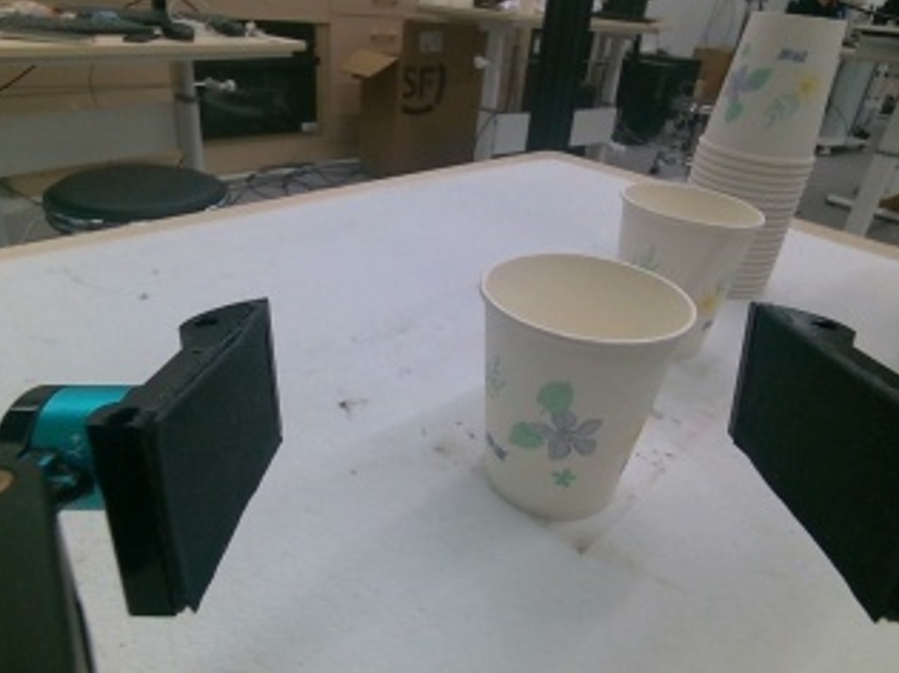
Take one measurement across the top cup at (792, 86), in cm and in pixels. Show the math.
True size ~ 5.6 cm
Endpoints: (732, 69), (825, 96)
Size in pixels = sqrt((825 - 732)**2 + (96 - 69)**2) = 97 px
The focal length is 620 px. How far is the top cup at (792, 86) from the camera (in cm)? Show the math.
Depth = focal length * true size / size in pixels = 620 * 5.6 / 97 = 35.8 cm
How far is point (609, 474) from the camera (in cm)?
22.3
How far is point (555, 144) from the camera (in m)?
1.55
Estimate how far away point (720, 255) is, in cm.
30.6
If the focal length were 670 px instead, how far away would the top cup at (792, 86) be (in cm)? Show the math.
Depth = focal length * true size / size in pixels = 670 * 5.6 / 97 = 38.7 cm
